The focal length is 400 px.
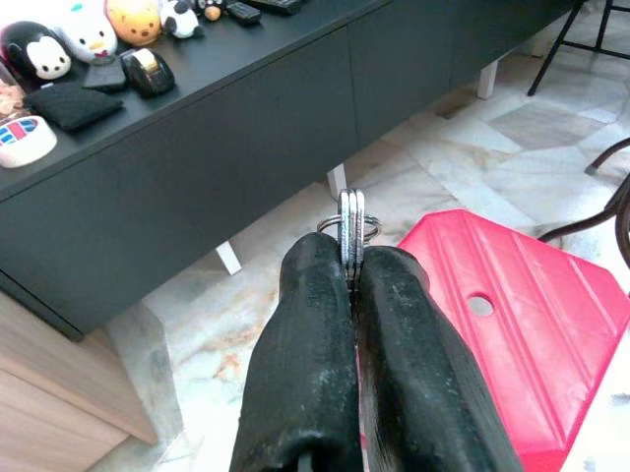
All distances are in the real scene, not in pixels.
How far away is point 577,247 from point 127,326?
1.13 m

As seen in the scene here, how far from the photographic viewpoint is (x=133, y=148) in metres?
0.64

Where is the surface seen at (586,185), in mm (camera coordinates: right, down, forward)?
(737, -139, 1108)

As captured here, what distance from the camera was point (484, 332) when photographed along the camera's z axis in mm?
424

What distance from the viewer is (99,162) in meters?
0.61

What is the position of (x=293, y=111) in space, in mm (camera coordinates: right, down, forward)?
(-56, -253, 816)

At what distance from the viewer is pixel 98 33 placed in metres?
0.77

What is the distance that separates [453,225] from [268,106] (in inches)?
17.13

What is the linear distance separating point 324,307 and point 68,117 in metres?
0.70

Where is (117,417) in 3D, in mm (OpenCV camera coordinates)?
(-367, 329, 710)

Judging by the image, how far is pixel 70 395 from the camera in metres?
0.61

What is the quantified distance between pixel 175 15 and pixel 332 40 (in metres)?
0.32

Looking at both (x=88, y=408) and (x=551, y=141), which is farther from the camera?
(x=551, y=141)

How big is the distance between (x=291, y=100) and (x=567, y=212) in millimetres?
781

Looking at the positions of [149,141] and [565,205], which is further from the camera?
[565,205]

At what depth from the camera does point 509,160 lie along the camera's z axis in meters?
1.21

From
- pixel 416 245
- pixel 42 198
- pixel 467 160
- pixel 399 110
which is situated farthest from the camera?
pixel 467 160

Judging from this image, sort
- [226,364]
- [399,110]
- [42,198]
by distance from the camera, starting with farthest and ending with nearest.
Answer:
[399,110] > [226,364] > [42,198]

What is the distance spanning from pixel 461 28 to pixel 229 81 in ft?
2.18

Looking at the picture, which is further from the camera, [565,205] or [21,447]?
[565,205]

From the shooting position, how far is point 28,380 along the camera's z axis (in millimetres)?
545

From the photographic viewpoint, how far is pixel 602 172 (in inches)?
44.69

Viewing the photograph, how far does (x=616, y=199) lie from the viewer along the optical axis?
753 millimetres
